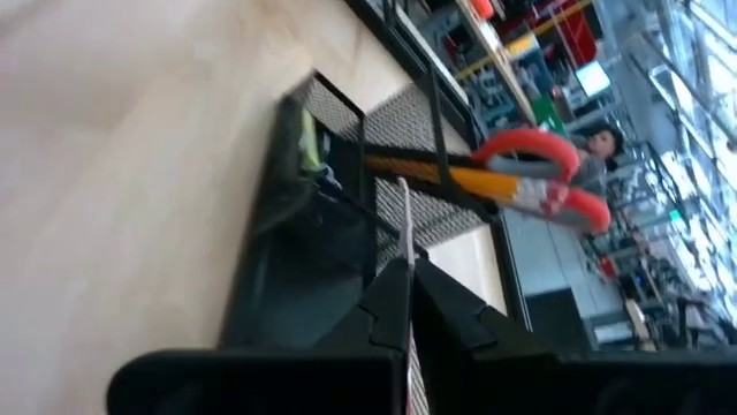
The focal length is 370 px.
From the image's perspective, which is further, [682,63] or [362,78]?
[682,63]

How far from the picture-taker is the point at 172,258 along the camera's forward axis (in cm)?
16.8

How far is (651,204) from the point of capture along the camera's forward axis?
3226 mm

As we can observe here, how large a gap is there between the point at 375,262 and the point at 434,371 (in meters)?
0.172

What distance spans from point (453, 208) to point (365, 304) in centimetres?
14.2

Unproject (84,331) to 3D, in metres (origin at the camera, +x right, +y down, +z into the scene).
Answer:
(-0.103, 0.044, 0.133)

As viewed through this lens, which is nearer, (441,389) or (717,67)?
(441,389)

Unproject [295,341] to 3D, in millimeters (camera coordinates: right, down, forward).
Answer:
(-39, 70, 197)

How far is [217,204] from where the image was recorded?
198 millimetres

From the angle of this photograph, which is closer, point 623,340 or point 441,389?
point 441,389

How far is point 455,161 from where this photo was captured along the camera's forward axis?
197 mm

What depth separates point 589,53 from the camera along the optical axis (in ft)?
9.926

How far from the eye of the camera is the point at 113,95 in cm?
17.6

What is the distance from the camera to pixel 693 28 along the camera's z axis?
3225 millimetres

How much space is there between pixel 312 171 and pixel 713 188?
13.213 feet

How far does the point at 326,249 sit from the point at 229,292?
0.068 m

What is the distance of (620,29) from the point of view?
3.470 m
